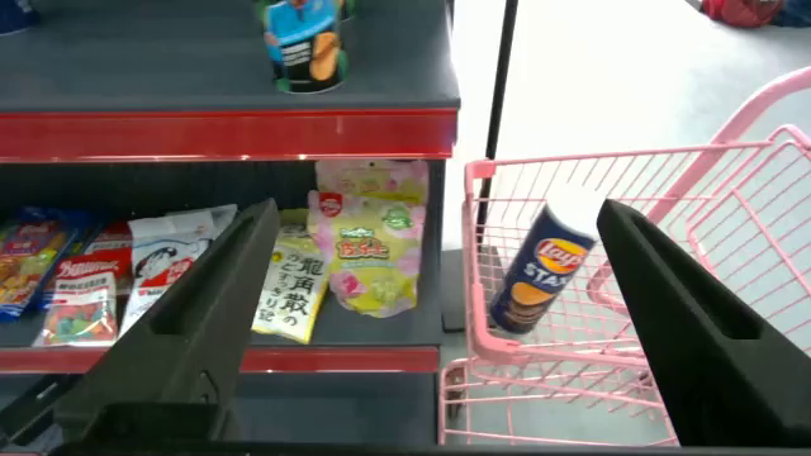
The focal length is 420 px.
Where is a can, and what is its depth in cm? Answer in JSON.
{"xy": [561, 236], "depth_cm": 41.3}
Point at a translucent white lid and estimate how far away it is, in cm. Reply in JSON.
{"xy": [575, 202], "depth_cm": 41.8}
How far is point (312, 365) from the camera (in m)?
0.658
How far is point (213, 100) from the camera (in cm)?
33.8
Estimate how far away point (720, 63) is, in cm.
250.1
